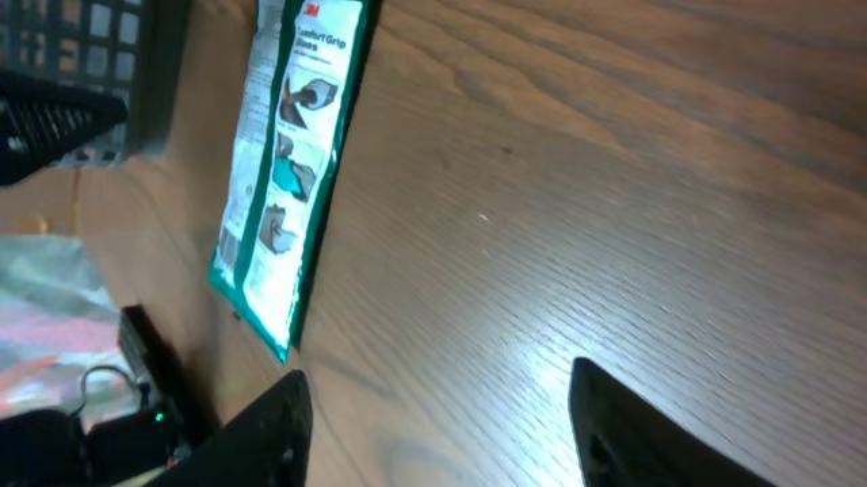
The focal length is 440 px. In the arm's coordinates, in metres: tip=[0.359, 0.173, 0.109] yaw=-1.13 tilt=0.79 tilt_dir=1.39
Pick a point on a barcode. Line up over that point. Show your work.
Barcode: pixel (226, 245)
Where the gripper would land: (609, 324)
Offset right in the picture ≈ -0.316 m
Offset up in the picture ≈ 0.030 m
Picture right, in the arm's axes = (cos(yaw), sin(yaw)) = (cos(-1.13), sin(-1.13)) = (0.427, -0.904)
Picture up, in the arm's axes = (-sin(yaw), cos(yaw)) = (0.904, 0.427)
Move = offset right × picture right + offset up × picture up = -0.316 × (0.427, -0.904) + 0.030 × (0.904, 0.427) = (-0.108, 0.298) m
Goal = tip + move = (0.359, 0.173) + (-0.108, 0.298) = (0.251, 0.471) m
Length of the move = √((-0.108)² + 0.298²) = 0.317 m
Lined up before the move (within 0.02 m)? 0.317 ≥ 0.02, so no
